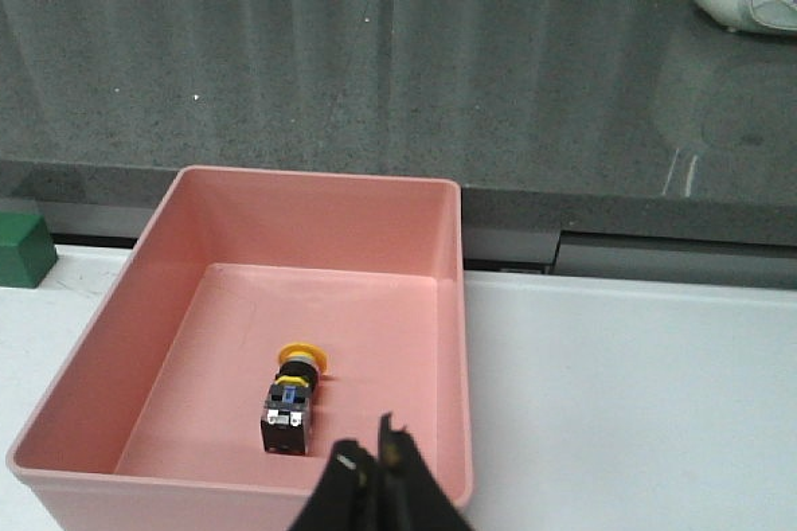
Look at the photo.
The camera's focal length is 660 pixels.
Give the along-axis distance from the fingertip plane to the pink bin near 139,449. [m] 0.303 m from the fingertips.
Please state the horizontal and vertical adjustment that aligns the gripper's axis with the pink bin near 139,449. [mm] The gripper should go 162 mm to the left and 187 mm down.
